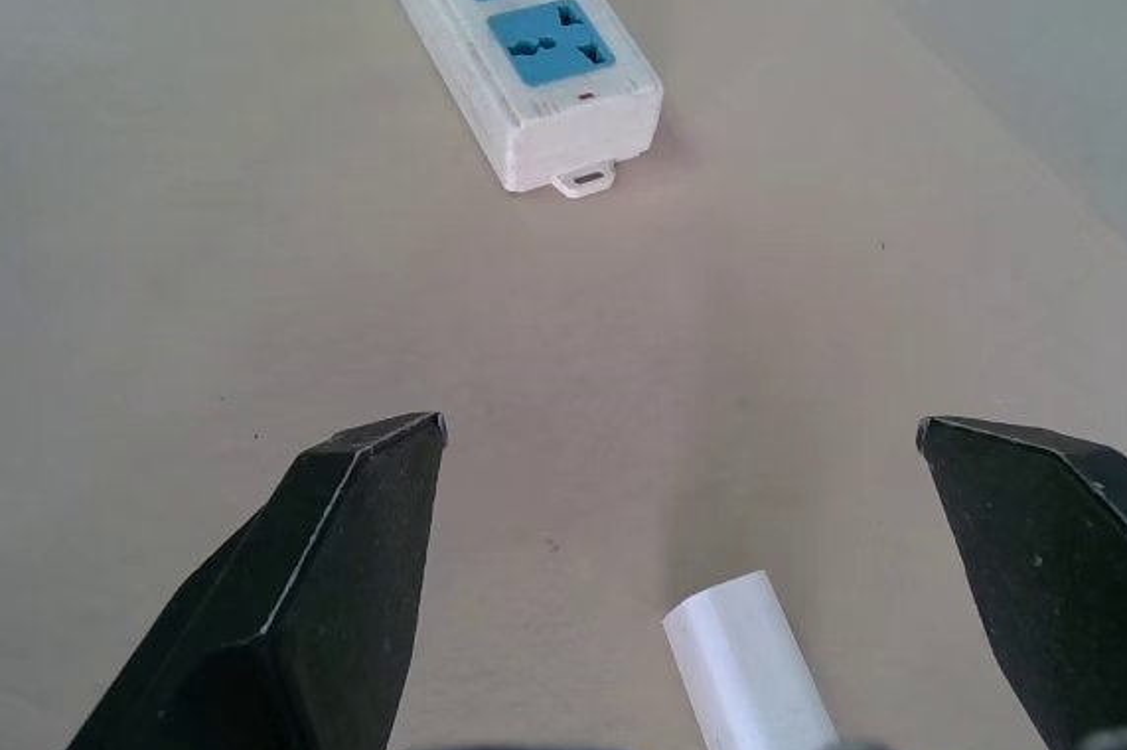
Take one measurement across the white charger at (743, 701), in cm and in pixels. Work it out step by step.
True span ≈ 2.9 cm
Edge pixels: (697, 722), (809, 673)
Span in the image = √((809 − 697)² + (722 − 673)²) = 122 px
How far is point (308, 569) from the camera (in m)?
0.063
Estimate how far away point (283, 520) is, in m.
0.067
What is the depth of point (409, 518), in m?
0.091
